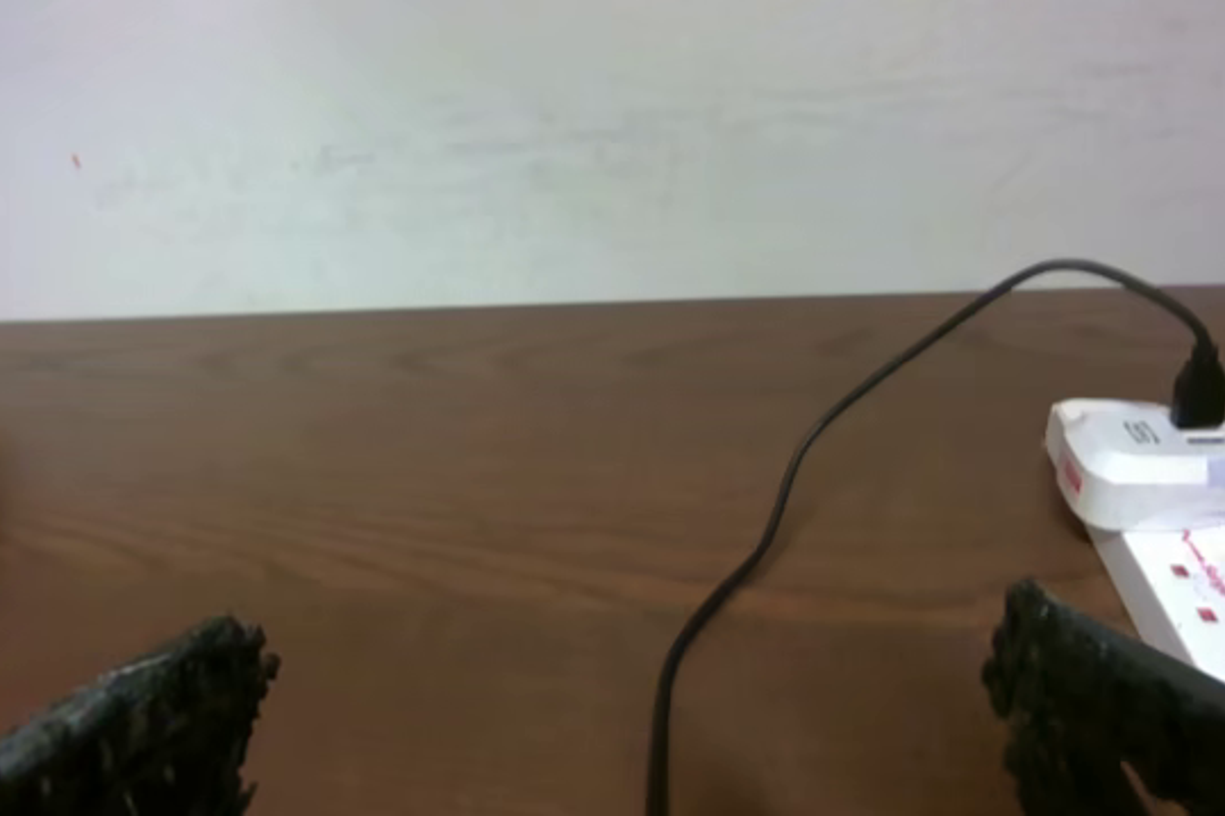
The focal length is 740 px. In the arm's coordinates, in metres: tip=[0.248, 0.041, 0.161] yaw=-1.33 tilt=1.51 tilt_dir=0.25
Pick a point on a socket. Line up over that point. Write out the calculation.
Socket: pixel (1214, 555)
Going straight down, the gripper lands: below the picture
Gap right in the picture ≈ 0.215 m
Gap up in the picture ≈ 0.155 m
Picture right, in the arm's axes = (cos(yaw), sin(yaw)) = (cos(-1.33), sin(-1.33)) = (0.238, -0.971)
Picture up, in the arm's axes = (-sin(yaw), cos(yaw)) = (0.971, 0.238)
Move = gap right × picture right + gap up × picture up = 0.215 × (0.238, -0.971) + 0.155 × (0.971, 0.238) = (0.202, -0.172) m
Goal = tip + move = (0.248, 0.041) + (0.202, -0.172) = (0.450, -0.131) m
Length of the move = √(0.202² + (-0.172)²) = 0.265 m
Lined up before the move (within 0.02 m)? 0.265 ≥ 0.02, so no
